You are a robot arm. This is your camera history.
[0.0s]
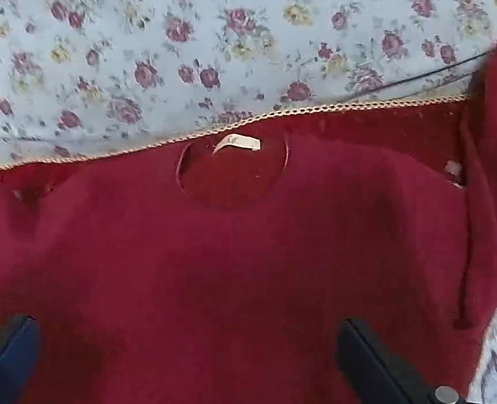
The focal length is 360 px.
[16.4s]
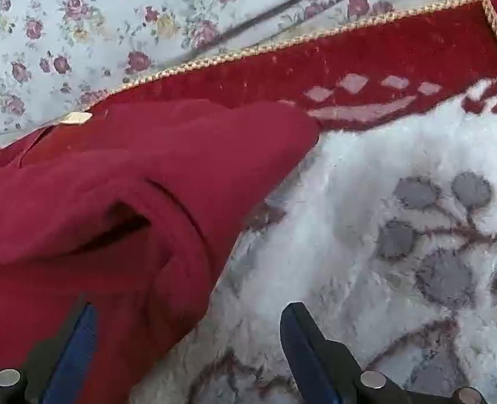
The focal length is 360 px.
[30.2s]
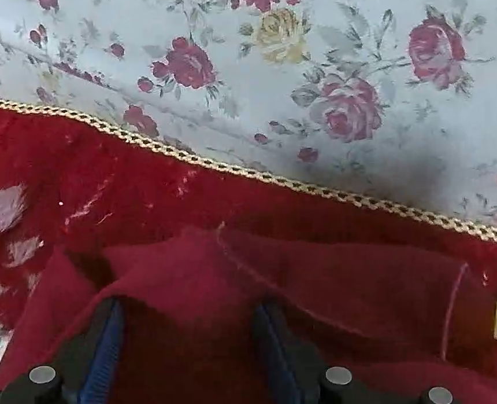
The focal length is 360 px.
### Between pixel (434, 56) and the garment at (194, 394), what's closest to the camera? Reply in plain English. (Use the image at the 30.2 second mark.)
The garment at (194, 394), I think.

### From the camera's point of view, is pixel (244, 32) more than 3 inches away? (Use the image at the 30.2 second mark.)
Yes.

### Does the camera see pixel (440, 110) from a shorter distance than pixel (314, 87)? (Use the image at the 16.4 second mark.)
Yes.

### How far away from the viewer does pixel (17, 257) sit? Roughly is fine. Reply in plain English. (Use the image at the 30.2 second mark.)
I'd estimate 6 inches.

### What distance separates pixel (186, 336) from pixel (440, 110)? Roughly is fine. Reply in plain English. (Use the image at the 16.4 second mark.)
Approximately 8 inches.

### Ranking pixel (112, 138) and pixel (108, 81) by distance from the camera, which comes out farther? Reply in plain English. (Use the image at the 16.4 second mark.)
I'd go with pixel (108, 81).

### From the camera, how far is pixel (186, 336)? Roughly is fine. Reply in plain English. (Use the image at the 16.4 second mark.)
About 6 inches.

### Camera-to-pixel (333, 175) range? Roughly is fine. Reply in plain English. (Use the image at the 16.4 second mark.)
Estimated at 8 inches.

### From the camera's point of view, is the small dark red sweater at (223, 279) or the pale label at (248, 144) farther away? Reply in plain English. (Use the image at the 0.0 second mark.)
The pale label is further.

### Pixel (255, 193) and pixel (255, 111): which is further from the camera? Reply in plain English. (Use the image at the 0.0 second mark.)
Pixel (255, 111) is the farther one.

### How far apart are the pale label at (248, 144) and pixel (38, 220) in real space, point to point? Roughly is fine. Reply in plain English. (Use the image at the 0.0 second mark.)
The distance is about 9 inches.

